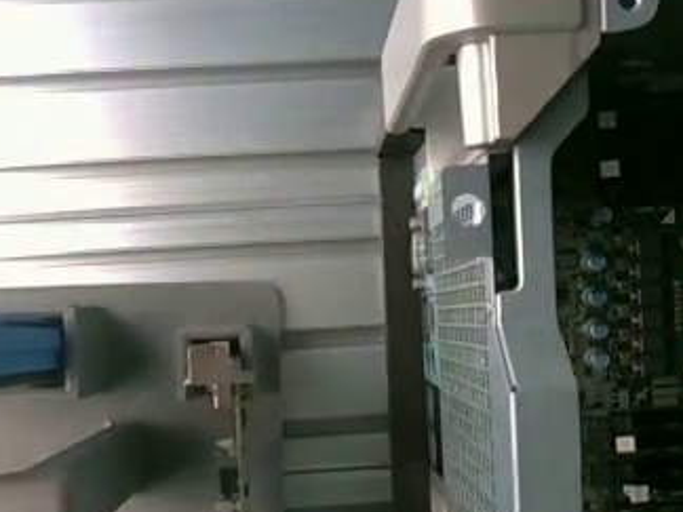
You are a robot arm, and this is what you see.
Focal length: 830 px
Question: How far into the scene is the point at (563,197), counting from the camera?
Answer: Approx. 14 inches

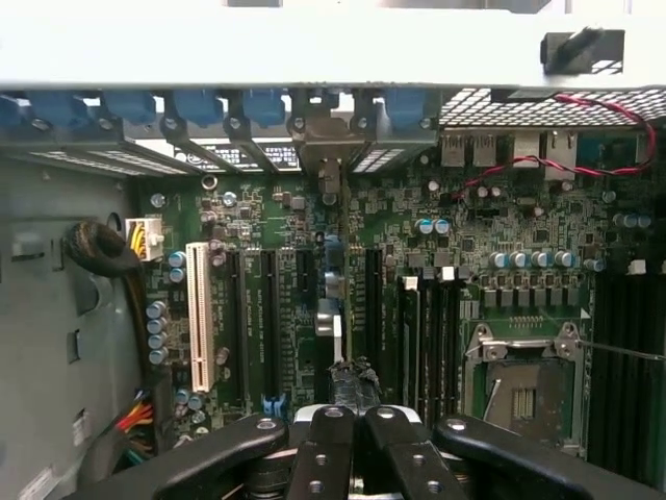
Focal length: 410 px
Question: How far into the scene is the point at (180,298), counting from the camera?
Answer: Approx. 10 inches

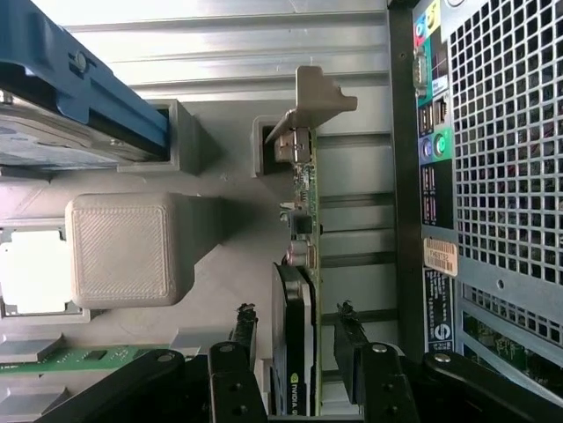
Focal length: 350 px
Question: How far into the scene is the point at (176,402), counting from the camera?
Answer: Approx. 4 inches

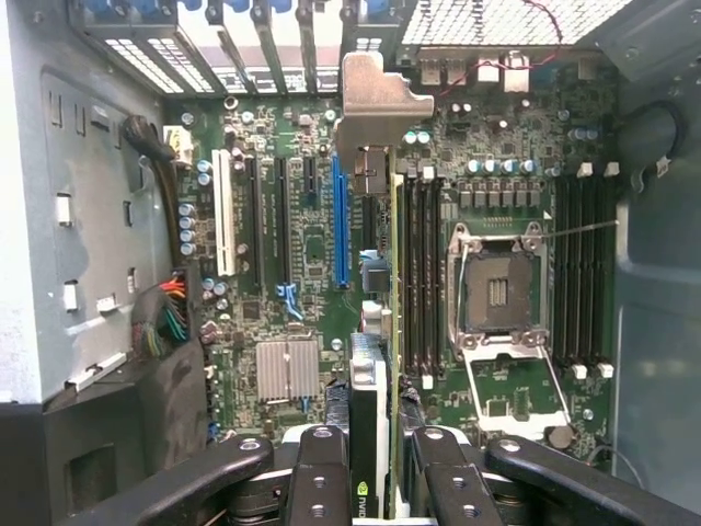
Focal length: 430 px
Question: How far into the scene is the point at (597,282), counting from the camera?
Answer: Approx. 13 inches

